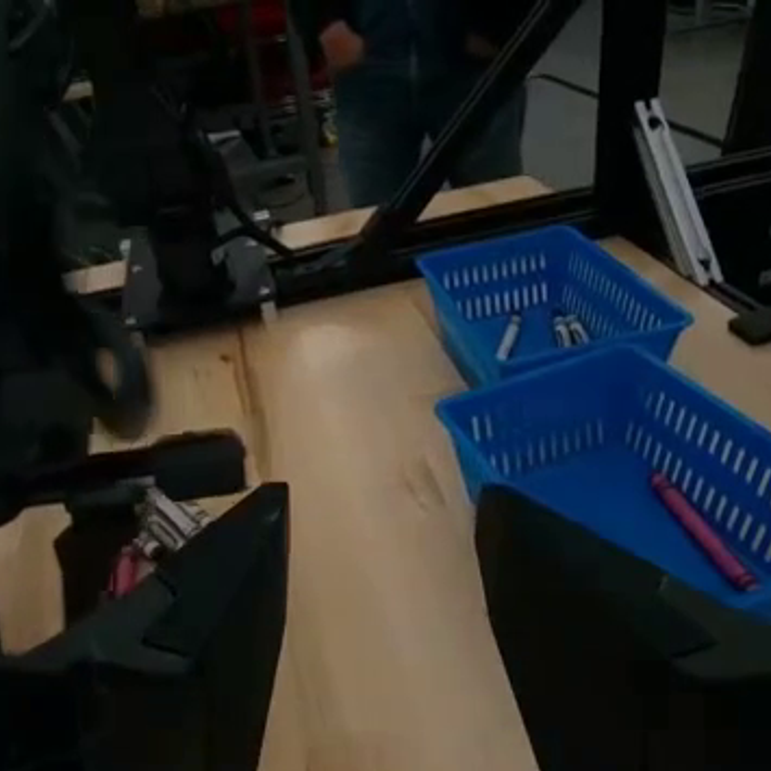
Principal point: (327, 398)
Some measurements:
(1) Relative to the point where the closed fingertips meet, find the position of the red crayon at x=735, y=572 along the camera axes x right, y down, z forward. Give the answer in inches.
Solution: (6.4, 2.2, 7.3)
